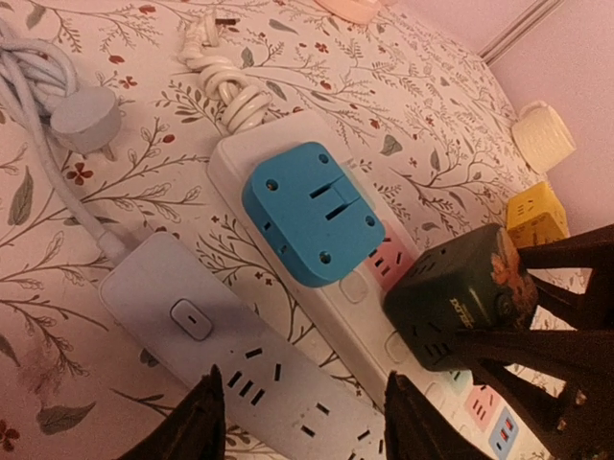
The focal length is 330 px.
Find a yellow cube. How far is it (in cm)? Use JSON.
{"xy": [535, 213], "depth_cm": 29.0}
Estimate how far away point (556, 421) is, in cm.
9.4
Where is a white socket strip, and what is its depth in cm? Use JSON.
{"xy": [343, 309], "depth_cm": 15.9}
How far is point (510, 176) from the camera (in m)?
0.394
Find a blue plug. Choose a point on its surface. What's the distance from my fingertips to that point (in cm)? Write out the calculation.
Where the fingertips would meet: at (305, 390), depth ≈ 9.4 cm
Blue plug: at (301, 201), depth ≈ 14.9 cm
Ahead = object depth - fingertip depth = 14.9 - 9.4 = 5.5 cm
Right of the fingertips ≈ -0.1 cm
Down from the fingertips ≈ -6.3 cm
Total distance = √(ahead² + right² + down²) = √(5.5² + (-0.1)² + (-6.3)²) = 8.4 cm
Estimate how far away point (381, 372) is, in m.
0.153
